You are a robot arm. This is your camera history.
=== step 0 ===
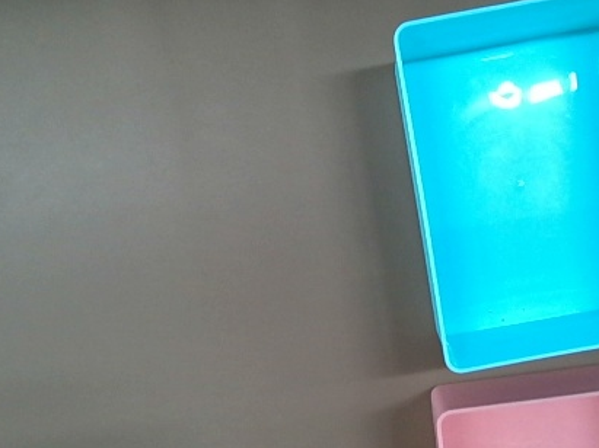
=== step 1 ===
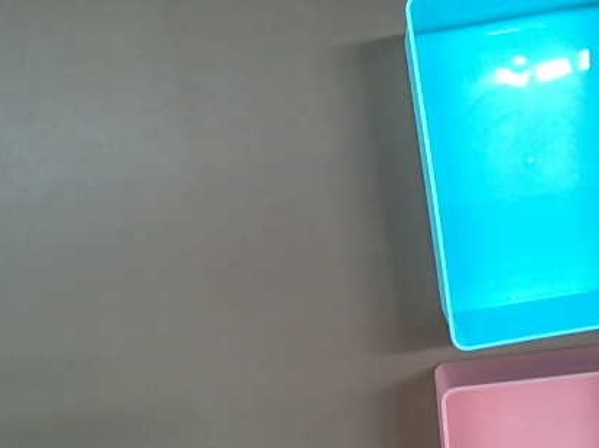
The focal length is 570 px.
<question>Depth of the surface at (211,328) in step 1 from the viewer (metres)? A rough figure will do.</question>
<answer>0.62 m, roughly.</answer>
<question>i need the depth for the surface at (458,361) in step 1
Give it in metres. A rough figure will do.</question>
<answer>The surface at (458,361) in step 1 sits about 0.60 m away.</answer>
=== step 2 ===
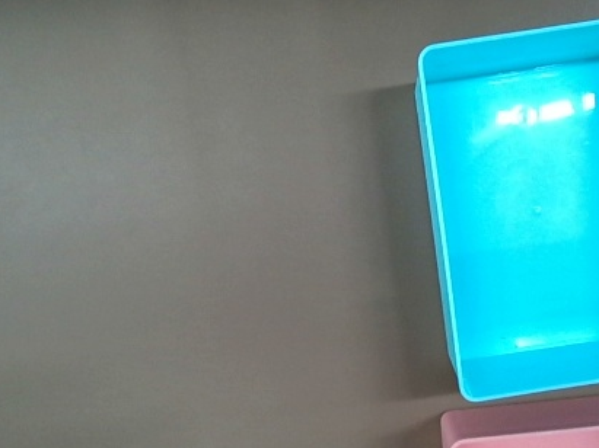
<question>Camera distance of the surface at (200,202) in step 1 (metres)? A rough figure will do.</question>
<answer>Around 0.61 m.</answer>
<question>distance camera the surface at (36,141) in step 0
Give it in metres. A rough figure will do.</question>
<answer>Around 0.62 m.</answer>
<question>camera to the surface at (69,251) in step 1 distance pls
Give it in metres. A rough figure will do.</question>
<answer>It's about 0.62 m away.</answer>
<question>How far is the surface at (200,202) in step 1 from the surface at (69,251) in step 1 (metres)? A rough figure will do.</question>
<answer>Best guess: 0.15 m.</answer>
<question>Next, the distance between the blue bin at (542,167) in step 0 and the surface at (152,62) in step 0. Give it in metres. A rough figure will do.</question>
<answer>Around 0.42 m, point to point.</answer>
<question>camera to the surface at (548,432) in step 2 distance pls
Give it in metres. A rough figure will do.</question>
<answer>0.49 m from the camera.</answer>
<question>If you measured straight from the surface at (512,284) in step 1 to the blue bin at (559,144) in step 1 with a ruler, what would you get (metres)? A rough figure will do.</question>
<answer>Around 0.15 m, point to point.</answer>
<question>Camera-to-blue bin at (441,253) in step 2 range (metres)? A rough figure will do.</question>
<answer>Somewhere near 0.51 m.</answer>
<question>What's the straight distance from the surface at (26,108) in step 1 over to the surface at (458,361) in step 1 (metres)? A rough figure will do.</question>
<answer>That's roughly 0.53 m.</answer>
